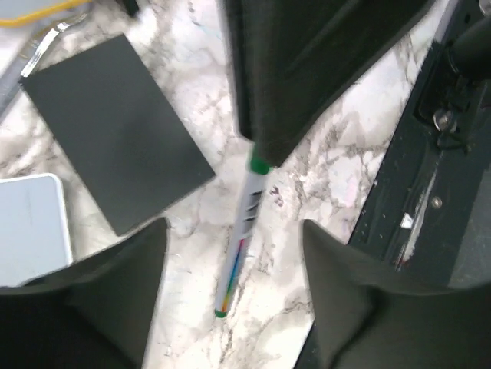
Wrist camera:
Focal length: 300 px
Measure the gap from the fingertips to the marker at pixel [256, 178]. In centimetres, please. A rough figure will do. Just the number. 3
